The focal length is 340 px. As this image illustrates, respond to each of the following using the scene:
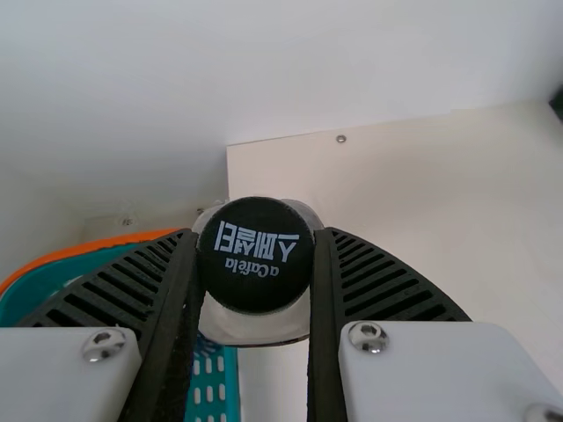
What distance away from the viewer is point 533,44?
0.42 meters

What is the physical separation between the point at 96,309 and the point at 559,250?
1.629ft

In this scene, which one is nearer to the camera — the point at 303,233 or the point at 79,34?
the point at 303,233

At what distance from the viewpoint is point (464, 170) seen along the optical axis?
0.47 meters

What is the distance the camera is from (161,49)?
376 mm

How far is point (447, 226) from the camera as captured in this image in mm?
431

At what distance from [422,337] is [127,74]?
428 mm

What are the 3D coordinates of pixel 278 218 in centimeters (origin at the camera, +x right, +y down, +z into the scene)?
(-0.1, 0.4, 11.6)

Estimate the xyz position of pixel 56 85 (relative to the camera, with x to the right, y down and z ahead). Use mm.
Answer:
(-264, -141, 398)

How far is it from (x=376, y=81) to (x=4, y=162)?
1.750ft

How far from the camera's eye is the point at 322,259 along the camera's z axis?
106 mm

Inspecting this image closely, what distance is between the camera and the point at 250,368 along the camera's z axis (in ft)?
1.22

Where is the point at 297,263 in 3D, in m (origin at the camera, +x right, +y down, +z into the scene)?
(0.005, 0.019, 0.111)

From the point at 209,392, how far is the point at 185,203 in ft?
1.04

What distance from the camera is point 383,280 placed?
9.4 cm

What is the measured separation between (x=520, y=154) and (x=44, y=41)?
59.9 cm

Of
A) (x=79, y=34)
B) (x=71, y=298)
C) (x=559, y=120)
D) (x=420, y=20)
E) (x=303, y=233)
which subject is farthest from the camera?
(x=559, y=120)

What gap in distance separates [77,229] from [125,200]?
0.387 ft

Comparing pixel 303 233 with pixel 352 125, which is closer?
pixel 303 233

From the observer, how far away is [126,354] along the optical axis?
0.06 meters

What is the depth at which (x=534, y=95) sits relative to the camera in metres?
0.50

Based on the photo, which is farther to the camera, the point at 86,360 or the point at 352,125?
the point at 352,125

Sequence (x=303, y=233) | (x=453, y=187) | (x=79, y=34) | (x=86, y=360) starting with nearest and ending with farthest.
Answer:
(x=86, y=360), (x=303, y=233), (x=79, y=34), (x=453, y=187)
